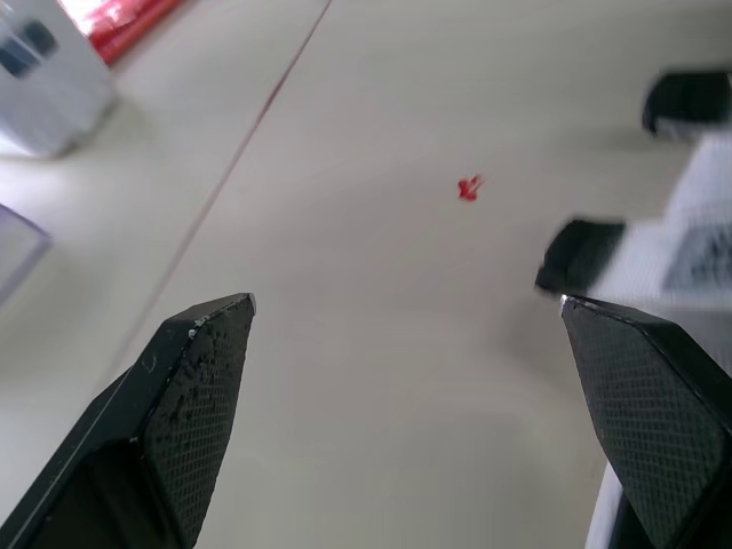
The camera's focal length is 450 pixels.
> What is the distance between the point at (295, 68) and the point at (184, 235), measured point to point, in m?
0.133 metres or so.
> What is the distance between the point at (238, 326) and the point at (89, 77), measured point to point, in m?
0.324 metres or so.
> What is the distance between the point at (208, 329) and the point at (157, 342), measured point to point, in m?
0.008 metres or so.
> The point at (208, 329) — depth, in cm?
Somewhere near 7.5 centimetres.
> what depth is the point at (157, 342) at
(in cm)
The point at (157, 342) sits about 7.0 centimetres away.
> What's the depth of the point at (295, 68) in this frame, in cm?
I'd estimate 28.6 centimetres.
